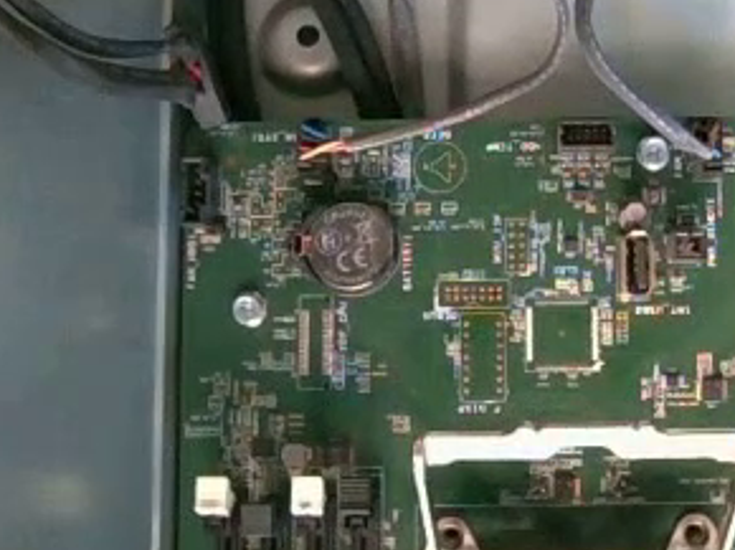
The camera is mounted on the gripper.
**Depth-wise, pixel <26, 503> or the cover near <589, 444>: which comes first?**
Pixel <26, 503>

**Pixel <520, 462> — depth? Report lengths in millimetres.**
229mm

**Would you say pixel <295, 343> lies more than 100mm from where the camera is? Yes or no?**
Yes

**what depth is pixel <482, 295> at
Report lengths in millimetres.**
232mm

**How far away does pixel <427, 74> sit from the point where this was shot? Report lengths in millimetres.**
254mm

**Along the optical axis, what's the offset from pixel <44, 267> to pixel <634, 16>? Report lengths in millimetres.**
59mm

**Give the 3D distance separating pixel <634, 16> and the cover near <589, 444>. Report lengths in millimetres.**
107mm

